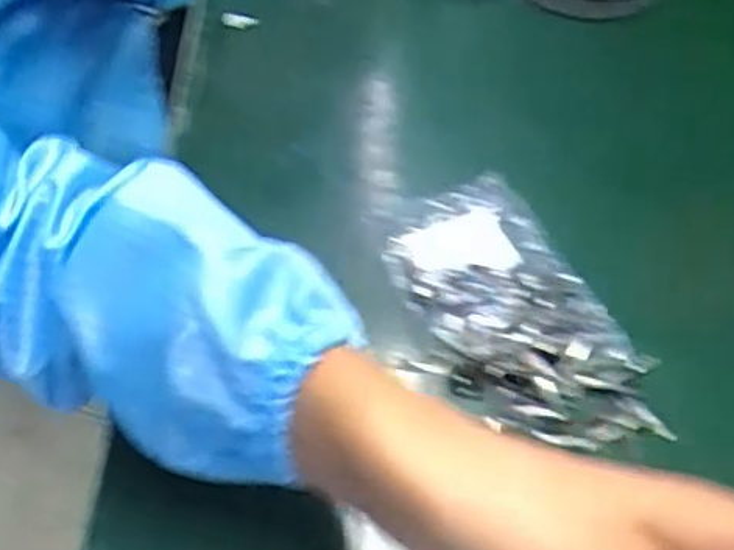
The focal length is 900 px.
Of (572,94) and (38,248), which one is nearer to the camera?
(38,248)

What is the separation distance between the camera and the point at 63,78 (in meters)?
0.857

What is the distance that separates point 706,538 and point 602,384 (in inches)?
6.58

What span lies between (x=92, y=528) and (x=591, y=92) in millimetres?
453

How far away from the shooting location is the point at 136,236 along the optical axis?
1.075 ft

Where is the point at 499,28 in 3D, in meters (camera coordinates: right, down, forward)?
(0.105, -0.195, 0.699)

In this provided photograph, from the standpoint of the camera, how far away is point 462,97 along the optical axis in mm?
685

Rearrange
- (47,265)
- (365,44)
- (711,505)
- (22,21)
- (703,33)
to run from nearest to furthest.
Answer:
(711,505), (47,265), (703,33), (365,44), (22,21)

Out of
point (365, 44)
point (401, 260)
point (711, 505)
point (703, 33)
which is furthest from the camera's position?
point (365, 44)

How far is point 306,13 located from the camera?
741mm

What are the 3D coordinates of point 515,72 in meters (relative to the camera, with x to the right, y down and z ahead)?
(0.114, -0.156, 0.681)

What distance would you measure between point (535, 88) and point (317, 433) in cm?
44.3

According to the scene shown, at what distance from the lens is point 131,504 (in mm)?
373

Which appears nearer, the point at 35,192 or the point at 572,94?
the point at 35,192

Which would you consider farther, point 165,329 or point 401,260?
point 401,260

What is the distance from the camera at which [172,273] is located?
1.036 feet

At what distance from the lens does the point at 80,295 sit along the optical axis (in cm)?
33.6

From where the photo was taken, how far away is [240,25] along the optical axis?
2.212 feet

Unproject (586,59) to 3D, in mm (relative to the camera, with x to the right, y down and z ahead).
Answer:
(167, -163, 668)

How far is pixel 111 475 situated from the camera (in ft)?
1.236

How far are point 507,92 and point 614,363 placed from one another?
304 mm

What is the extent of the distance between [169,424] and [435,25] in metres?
0.479

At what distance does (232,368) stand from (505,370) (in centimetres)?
15.8
